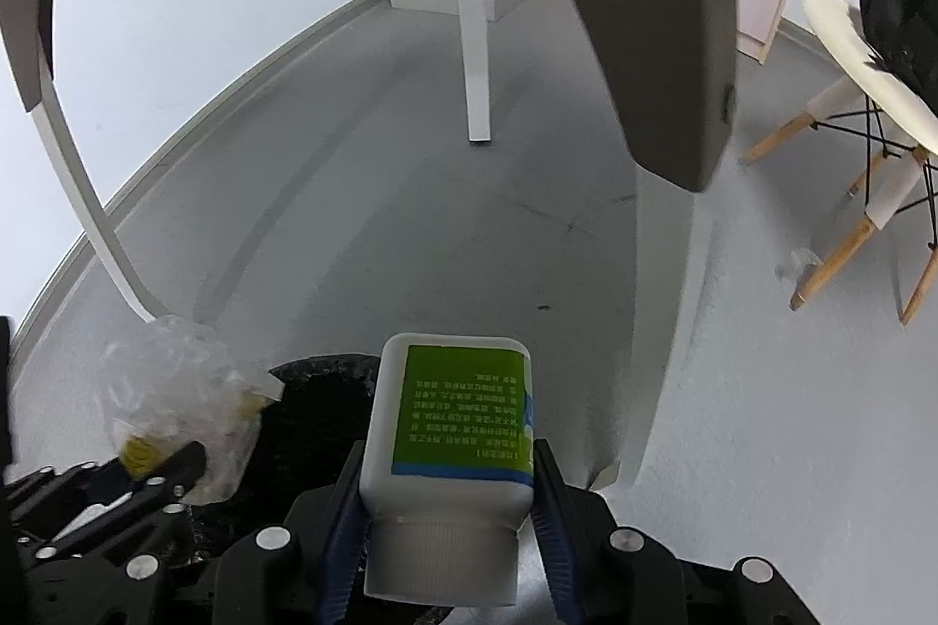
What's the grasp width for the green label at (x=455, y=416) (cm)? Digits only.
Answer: 3.0
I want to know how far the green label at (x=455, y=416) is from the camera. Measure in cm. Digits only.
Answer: 10.0
